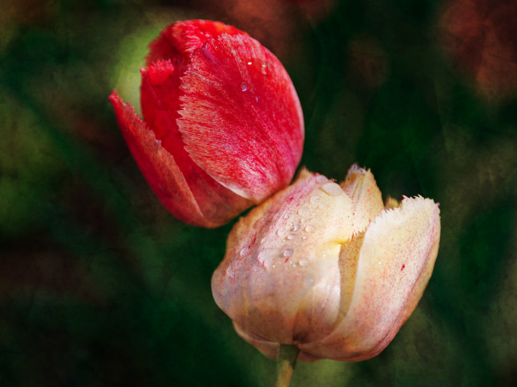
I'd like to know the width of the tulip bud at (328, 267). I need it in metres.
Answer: 0.061 metres
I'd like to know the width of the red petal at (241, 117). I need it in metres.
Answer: 0.034 metres
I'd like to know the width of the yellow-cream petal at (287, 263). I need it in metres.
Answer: 0.032 metres
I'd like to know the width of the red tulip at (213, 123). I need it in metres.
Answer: 0.051 metres
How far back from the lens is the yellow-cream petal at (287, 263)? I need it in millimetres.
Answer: 142 millimetres
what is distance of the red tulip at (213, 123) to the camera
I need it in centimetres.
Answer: 15.3 centimetres
